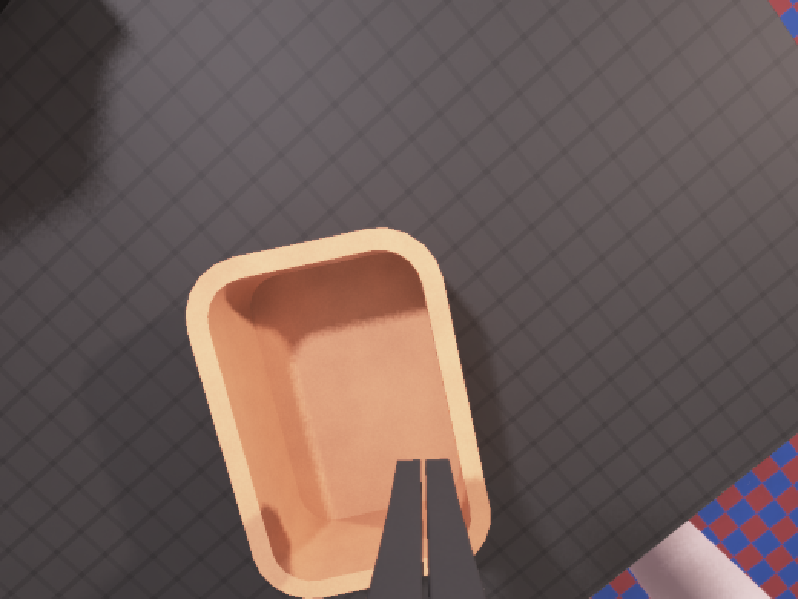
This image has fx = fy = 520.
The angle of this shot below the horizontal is 86 deg.
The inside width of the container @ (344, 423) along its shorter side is 66 mm.
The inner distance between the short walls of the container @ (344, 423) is 101 mm.
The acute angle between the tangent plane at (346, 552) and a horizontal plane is 90 deg.
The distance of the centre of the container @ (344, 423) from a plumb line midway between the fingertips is 25 mm.
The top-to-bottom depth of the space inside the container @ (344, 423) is 41 mm.
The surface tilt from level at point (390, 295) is 0 deg.
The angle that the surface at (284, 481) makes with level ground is 90 deg.
